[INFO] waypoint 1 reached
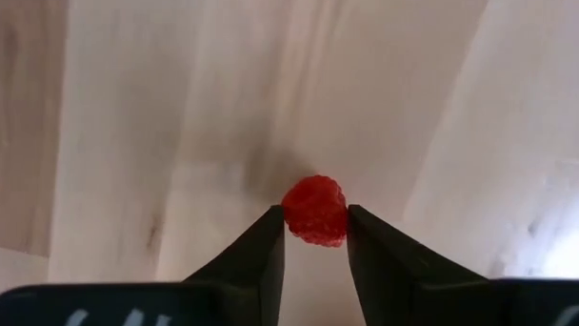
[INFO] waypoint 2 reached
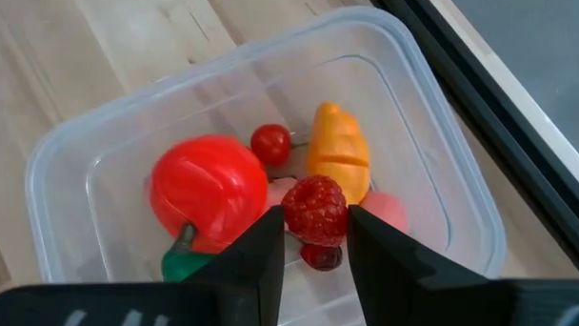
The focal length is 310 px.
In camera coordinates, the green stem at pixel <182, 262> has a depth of 16.2 centimeters.
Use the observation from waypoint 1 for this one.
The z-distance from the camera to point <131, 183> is 12.1 centimeters.
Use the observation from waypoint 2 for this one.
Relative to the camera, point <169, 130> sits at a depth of 22.2 centimeters.
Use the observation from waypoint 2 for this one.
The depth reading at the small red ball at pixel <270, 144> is 18.6 centimeters.
